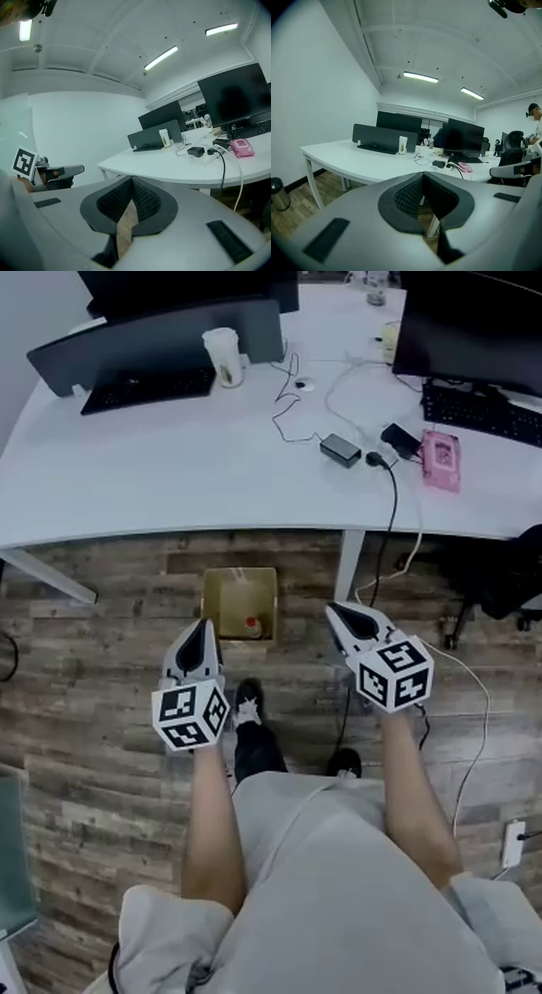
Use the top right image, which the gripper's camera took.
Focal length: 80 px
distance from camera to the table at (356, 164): 0.48 metres.
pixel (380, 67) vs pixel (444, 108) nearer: Pixel (380, 67).
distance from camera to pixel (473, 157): 0.79 metres.
